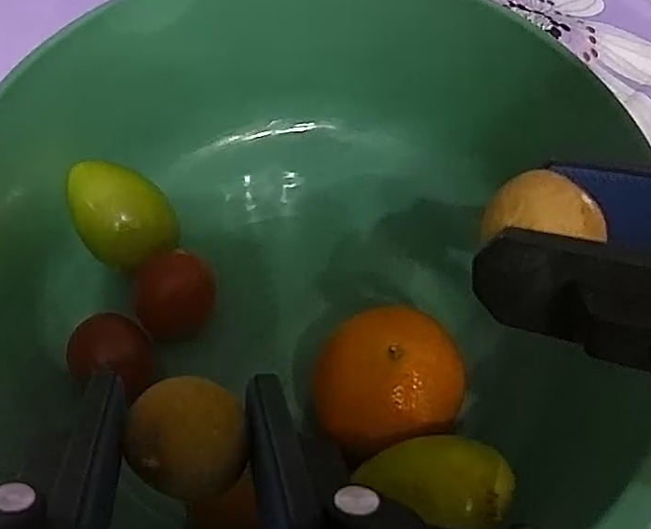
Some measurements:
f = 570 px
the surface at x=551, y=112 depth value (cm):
18.0
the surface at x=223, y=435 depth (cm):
10.3
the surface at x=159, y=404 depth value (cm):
10.4
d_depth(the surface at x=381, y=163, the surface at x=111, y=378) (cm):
12.1
